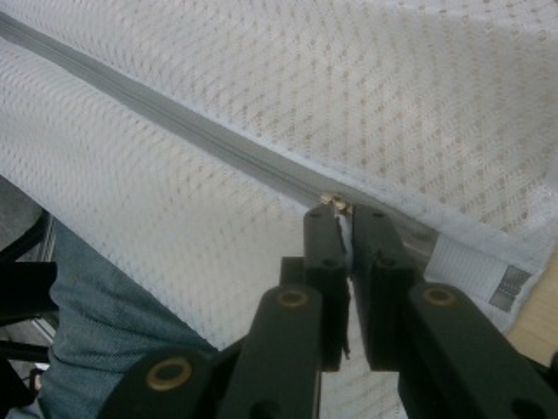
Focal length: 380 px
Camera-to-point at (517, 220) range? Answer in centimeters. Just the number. 12.1
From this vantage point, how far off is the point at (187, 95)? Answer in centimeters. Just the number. 19.4
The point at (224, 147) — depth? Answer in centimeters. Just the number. 18.4
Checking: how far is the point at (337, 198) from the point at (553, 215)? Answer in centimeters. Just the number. 7.3
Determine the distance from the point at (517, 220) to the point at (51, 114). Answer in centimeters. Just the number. 25.5
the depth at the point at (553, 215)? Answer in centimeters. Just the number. 11.6
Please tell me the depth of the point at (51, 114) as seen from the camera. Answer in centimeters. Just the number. 24.0
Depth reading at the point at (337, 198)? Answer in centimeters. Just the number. 14.5
